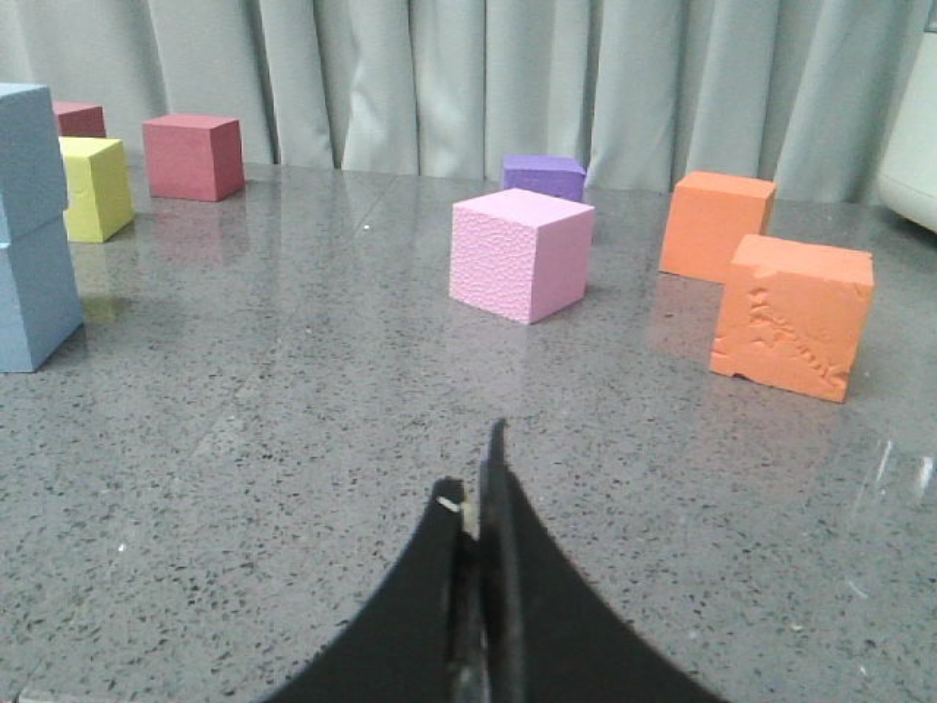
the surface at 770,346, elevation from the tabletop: 0.8 inches.
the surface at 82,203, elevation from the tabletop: 1.1 inches.
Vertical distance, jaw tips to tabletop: 3.5 inches.
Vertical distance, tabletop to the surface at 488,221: 2.1 inches.
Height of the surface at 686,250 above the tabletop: 0.7 inches.
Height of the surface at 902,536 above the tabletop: 0.0 inches.
